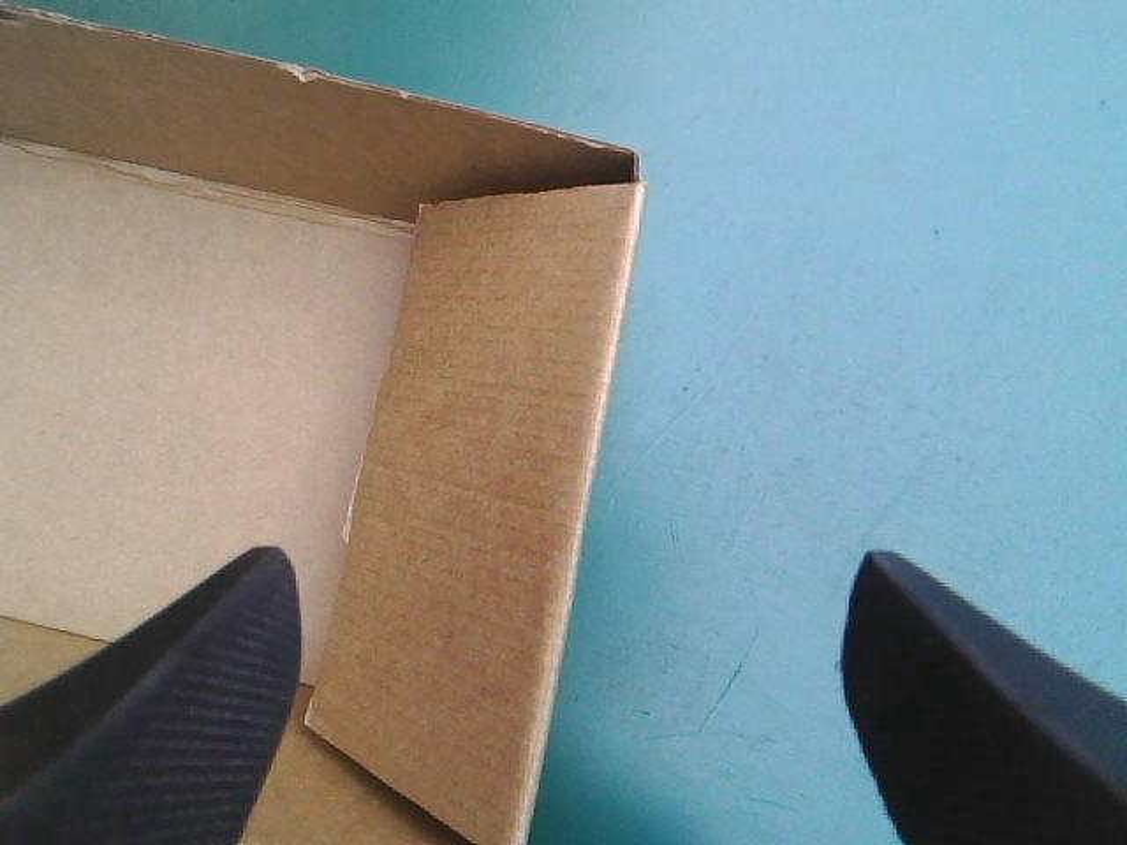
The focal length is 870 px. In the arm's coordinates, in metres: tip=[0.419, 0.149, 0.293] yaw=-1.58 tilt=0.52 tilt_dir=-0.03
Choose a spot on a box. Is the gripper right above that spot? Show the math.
Box: pixel (310, 303)
Spot straight below the gripper: (560, 571)
Gap right in the image ≈ -0.097 m
Gap up in the image ≈ 0.094 m
Image right, in the arm's axes = (cos(yaw), sin(yaw)) = (cos(-1.58), sin(-1.58)) = (-0.009, -1.000)
Image up, in the arm's axes = (-sin(yaw), cos(yaw)) = (1.000, -0.009)
Move = gap right × image right + gap up × image up = -0.097 × (-0.009, -1.000) + 0.094 × (1.000, -0.009) = (0.095, 0.096) m
Goal = tip + move = (0.419, 0.149) + (0.095, 0.096) = (0.514, 0.245) m
Length of the move = √(0.095² + 0.096²) = 0.135 m
Lined up (within 0.02 m)? 0.135 ≥ 0.02, so no
